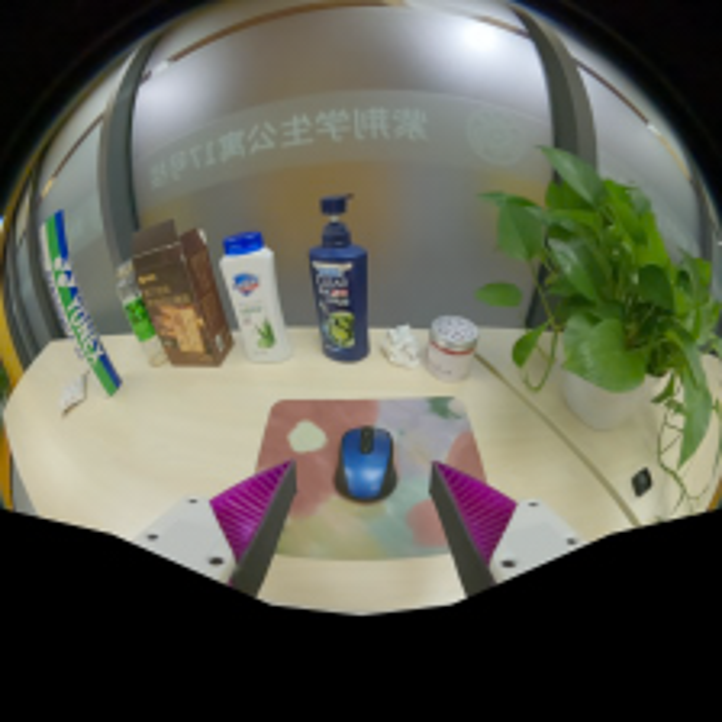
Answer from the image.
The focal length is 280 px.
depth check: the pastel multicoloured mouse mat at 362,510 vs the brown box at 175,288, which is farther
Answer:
the brown box
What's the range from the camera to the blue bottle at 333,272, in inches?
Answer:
13.4 in
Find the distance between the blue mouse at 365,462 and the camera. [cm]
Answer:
26.1 cm
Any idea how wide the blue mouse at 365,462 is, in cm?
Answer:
5.4 cm
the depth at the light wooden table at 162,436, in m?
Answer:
0.319 m
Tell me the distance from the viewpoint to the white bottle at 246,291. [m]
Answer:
0.360 m
